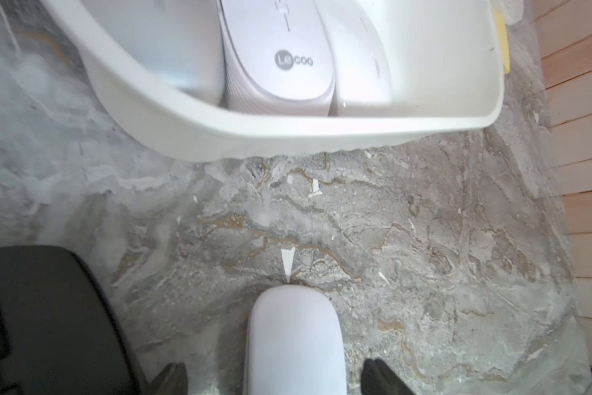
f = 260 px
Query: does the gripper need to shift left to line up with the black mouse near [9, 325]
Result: Yes.
